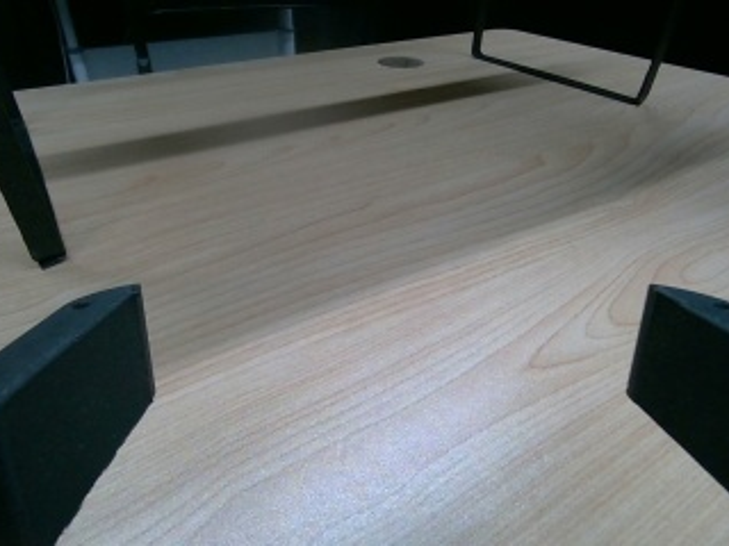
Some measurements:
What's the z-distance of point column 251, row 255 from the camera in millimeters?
272
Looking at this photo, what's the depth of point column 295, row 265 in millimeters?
268
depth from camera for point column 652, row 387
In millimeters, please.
91
